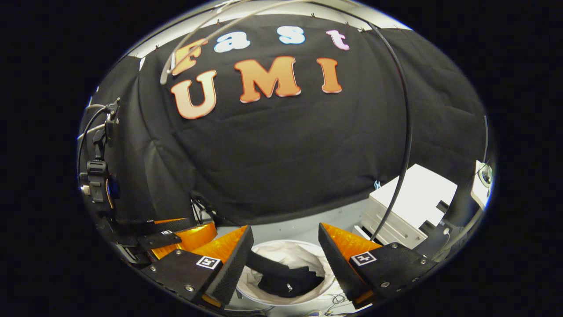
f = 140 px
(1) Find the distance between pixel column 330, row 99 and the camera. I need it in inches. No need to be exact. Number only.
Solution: 33
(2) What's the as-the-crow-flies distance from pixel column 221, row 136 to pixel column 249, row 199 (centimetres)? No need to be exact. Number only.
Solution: 57
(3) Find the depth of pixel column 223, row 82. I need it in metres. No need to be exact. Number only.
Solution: 0.67
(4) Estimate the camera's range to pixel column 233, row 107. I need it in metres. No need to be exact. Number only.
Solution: 0.76
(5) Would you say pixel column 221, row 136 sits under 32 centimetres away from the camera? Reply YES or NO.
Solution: NO
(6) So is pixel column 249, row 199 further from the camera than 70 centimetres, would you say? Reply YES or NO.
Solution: YES
